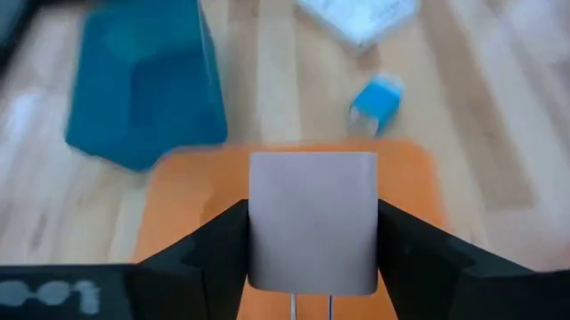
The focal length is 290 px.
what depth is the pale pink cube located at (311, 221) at approximately 8.7 centimeters
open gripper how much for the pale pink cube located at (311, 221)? approximately 3.9 centimeters
